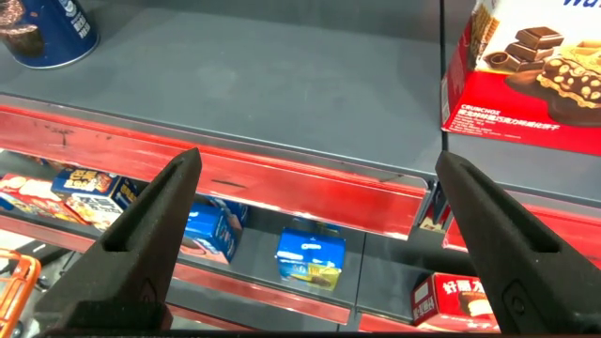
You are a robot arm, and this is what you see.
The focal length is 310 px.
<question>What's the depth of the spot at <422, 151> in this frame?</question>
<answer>201 mm.</answer>
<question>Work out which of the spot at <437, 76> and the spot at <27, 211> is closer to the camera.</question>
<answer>The spot at <437, 76>.</answer>
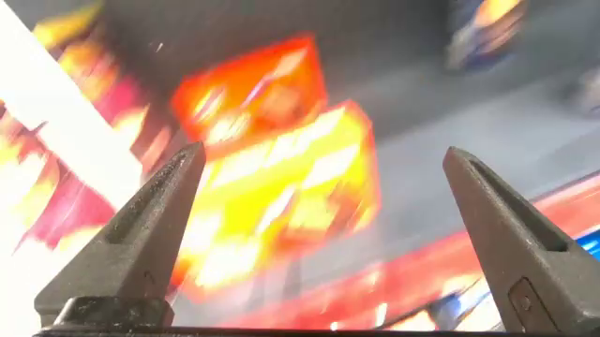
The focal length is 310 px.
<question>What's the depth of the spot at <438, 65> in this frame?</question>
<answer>449 mm.</answer>
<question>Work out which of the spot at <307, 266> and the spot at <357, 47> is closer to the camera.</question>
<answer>The spot at <307, 266>.</answer>
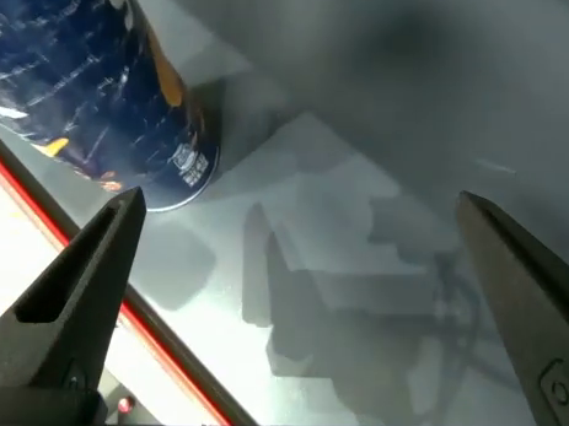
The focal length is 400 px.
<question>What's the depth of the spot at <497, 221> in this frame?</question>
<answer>107 mm.</answer>
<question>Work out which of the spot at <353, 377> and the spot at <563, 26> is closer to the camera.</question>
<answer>The spot at <353, 377>.</answer>
